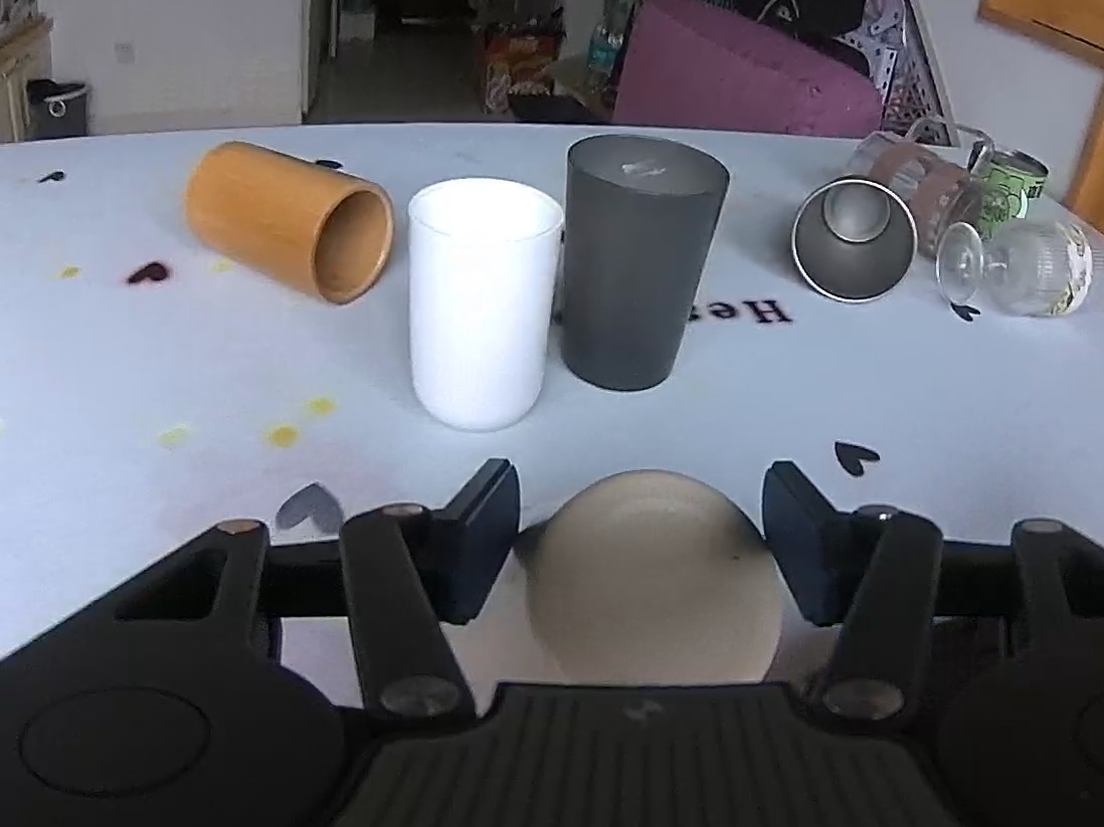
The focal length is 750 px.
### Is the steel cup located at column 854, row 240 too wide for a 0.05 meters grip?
yes

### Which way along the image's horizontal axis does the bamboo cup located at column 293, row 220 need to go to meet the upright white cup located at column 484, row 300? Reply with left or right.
right

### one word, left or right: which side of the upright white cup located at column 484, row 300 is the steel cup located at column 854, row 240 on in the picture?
right

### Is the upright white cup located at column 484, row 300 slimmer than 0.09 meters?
yes

